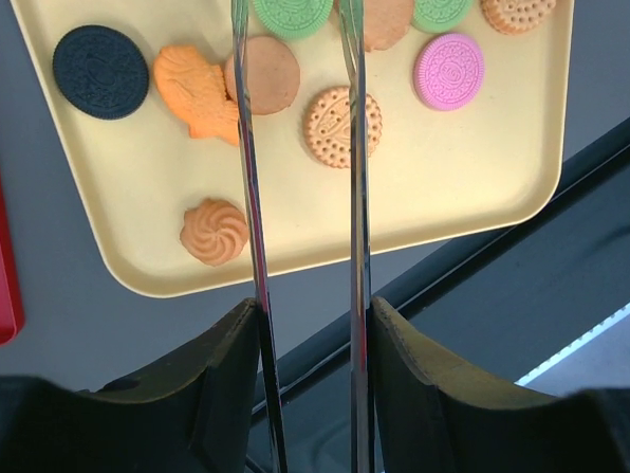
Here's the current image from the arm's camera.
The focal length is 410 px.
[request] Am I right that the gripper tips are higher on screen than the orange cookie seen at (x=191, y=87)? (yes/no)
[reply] No.
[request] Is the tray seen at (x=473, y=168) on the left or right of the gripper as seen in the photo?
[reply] Right.
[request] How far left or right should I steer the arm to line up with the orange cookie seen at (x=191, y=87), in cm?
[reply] Left: 6.6 cm.
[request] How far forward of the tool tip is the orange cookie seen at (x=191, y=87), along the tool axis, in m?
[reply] 0.127 m.
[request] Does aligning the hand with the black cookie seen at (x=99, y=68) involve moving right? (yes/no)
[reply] No.
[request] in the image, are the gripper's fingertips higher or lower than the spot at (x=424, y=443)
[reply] Higher.
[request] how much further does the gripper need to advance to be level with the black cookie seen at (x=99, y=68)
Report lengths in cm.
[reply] 12.8 cm.
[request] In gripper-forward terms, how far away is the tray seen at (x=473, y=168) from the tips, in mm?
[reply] 148 mm.
